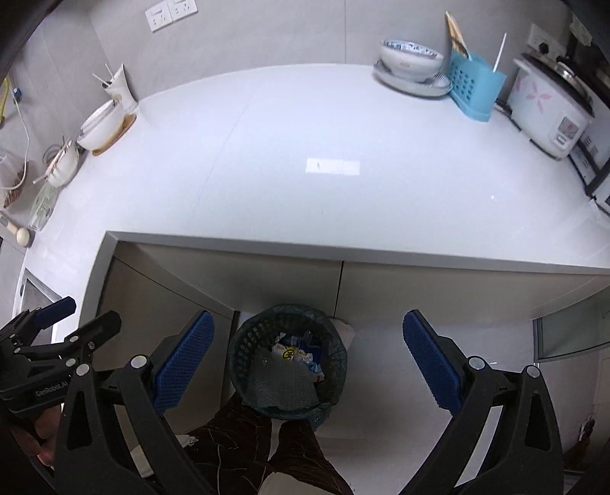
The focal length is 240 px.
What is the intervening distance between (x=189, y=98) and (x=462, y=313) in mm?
954

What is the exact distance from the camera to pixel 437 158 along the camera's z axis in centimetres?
30.4

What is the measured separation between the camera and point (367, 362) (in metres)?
0.898

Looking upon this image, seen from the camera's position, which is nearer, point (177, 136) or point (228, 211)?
point (228, 211)

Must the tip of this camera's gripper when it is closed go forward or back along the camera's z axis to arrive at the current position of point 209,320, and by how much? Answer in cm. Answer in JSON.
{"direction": "back", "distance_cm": 2.8}

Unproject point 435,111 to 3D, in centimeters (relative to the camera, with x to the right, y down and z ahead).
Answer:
(25.4, -27.6, 36.6)

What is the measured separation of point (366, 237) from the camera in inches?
10.03

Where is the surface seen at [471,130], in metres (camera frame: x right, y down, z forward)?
(0.320, -0.234, 0.340)

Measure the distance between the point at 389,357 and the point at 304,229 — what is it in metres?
0.878

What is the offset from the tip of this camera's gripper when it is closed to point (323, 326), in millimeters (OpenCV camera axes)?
(29, 143, 388)

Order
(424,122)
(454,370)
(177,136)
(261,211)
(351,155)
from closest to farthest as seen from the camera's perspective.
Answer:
(454,370) → (261,211) → (351,155) → (424,122) → (177,136)

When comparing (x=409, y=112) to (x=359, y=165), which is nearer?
(x=359, y=165)

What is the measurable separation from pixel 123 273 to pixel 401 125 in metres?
0.597

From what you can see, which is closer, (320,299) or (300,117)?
(300,117)

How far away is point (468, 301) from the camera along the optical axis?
43.8 centimetres

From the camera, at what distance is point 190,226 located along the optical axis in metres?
0.279

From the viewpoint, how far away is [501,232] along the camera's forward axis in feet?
0.800

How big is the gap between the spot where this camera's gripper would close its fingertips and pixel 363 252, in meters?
0.143

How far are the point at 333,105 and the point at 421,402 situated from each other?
1132 mm

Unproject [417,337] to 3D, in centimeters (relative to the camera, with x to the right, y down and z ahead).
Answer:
(4.7, 4.0, 9.1)

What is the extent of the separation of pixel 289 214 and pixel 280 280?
0.696ft

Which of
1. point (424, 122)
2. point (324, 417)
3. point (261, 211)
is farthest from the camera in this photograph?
point (324, 417)

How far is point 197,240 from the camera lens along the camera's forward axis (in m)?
0.280

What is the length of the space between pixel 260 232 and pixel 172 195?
17.0 centimetres

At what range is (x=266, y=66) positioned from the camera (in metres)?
0.500

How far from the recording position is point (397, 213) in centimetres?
26.5

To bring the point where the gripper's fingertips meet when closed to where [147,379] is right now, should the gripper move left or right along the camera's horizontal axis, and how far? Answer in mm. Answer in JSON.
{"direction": "left", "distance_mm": 56}
